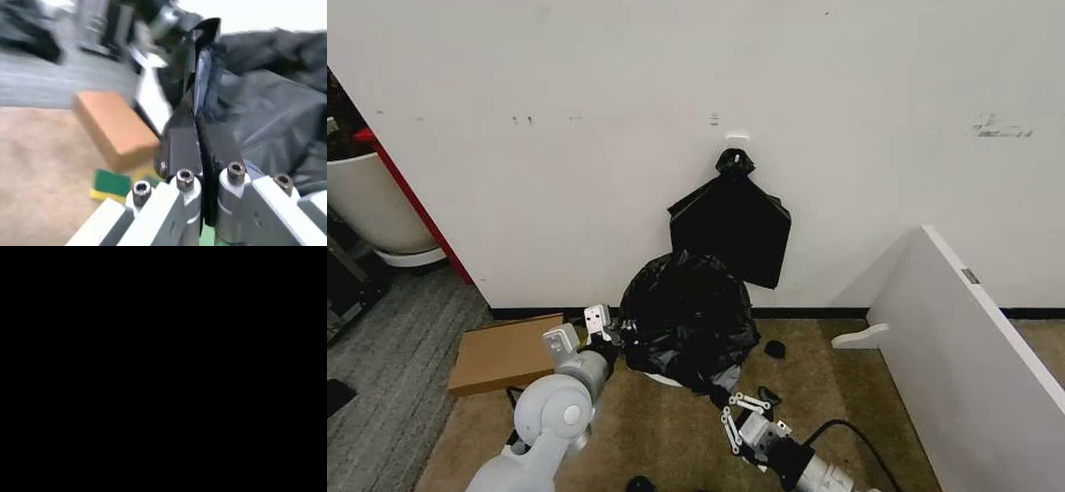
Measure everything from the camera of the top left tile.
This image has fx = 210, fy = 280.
[INFO] point (x=246, y=15) camera depth: 62.4 centimetres.
[INFO] deeper of point (x=285, y=20) and point (x=207, y=0): Point (x=207, y=0).
[INFO] point (x=277, y=14) camera depth: 55.0 centimetres.
[INFO] real distance point (x=207, y=0) to point (x=285, y=20): 30.0 centimetres.
